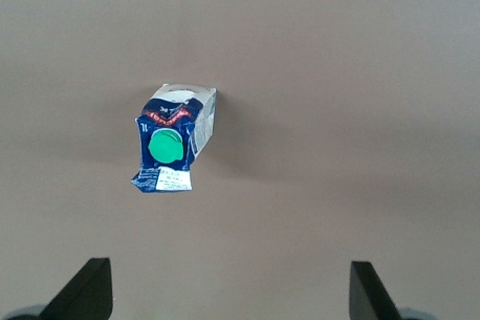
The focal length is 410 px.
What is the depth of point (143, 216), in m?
0.626
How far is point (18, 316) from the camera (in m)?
0.113
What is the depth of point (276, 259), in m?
0.647
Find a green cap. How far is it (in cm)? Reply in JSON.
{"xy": [167, 148], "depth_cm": 39.5}
